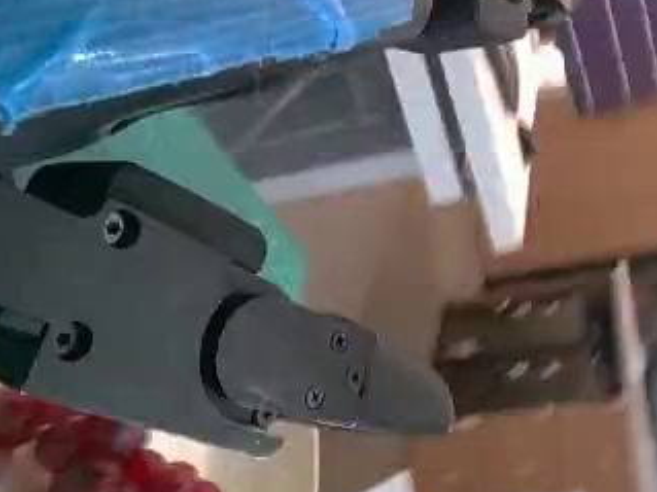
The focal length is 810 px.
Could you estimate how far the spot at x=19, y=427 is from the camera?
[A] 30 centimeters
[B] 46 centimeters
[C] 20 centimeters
[A]
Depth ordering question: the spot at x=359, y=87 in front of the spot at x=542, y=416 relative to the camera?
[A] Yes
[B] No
[A]
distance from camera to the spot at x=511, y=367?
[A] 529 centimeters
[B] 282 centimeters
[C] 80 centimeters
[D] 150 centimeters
[B]
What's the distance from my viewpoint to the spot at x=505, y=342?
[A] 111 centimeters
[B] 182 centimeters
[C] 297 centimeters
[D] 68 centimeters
[C]
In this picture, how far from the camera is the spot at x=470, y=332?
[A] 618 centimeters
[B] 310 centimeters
[B]
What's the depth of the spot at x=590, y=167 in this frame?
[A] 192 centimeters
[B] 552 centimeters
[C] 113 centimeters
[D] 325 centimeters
[D]
